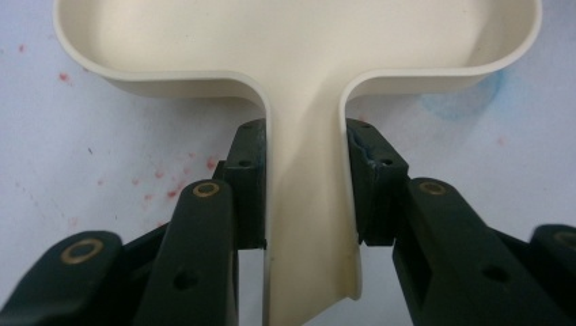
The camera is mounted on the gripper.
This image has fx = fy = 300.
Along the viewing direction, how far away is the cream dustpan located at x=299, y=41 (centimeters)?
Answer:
11.3 centimeters
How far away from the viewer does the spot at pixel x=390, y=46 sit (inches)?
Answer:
4.6 inches
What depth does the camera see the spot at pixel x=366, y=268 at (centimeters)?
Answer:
14.8 centimeters
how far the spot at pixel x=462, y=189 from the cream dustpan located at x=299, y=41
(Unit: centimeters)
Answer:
10.9 centimeters
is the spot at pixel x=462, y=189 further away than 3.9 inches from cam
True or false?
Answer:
True
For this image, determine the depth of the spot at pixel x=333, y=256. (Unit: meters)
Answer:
0.094 meters
